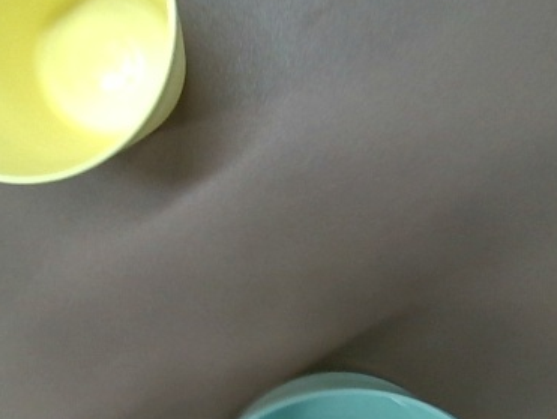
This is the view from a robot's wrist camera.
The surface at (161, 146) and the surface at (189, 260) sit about 4cm from each other.
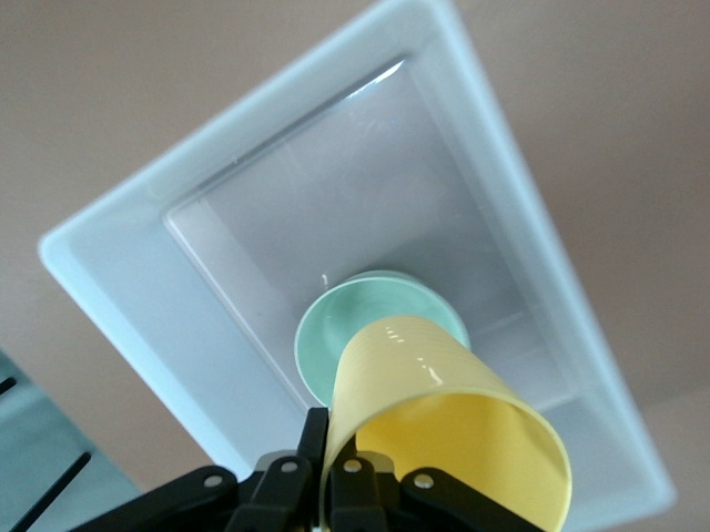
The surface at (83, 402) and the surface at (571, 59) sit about 48cm from each other.
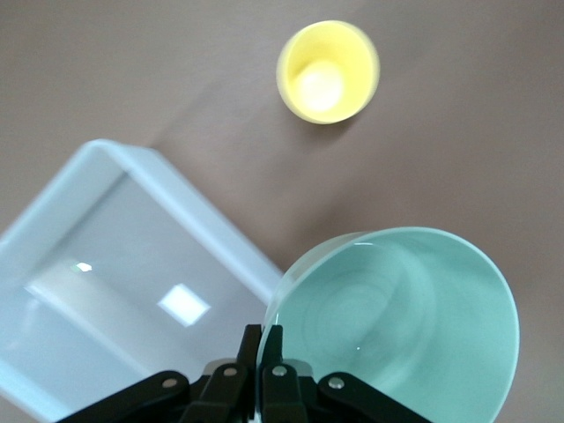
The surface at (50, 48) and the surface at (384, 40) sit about 34cm from each other.
